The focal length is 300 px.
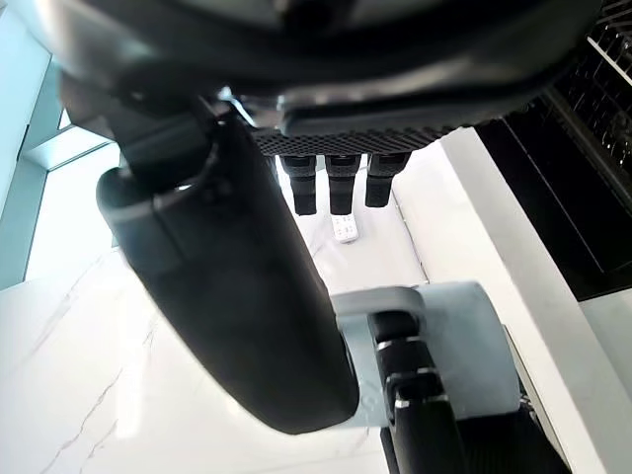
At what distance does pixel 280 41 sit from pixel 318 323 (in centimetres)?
5.5

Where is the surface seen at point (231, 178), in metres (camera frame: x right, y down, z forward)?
(-0.016, -0.011, 0.052)

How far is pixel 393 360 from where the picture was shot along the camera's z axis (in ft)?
0.414

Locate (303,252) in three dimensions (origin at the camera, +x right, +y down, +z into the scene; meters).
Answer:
(-0.004, 0.003, 0.070)

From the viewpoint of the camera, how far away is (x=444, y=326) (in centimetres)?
14.9

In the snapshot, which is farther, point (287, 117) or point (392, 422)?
point (392, 422)

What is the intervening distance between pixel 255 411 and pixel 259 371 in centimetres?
1.5

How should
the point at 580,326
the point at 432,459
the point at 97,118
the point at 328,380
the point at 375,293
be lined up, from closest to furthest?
the point at 97,118 < the point at 328,380 < the point at 432,459 < the point at 375,293 < the point at 580,326

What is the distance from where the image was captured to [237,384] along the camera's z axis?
6.8cm

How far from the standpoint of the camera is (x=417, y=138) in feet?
0.244

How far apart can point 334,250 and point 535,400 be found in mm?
694

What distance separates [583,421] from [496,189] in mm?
206

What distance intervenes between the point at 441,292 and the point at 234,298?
0.130 metres

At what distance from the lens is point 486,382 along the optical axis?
14.0 centimetres

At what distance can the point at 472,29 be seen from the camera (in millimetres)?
43

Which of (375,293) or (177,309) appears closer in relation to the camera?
(177,309)

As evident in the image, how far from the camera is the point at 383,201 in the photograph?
0.514 ft

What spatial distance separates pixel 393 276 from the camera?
86.7 cm

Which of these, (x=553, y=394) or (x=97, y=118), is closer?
(x=97, y=118)

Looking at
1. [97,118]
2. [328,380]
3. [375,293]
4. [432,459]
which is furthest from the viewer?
[375,293]

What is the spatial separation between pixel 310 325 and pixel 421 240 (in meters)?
0.801

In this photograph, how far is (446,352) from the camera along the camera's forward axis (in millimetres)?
145

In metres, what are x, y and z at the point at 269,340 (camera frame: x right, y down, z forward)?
(-0.011, 0.021, 0.063)
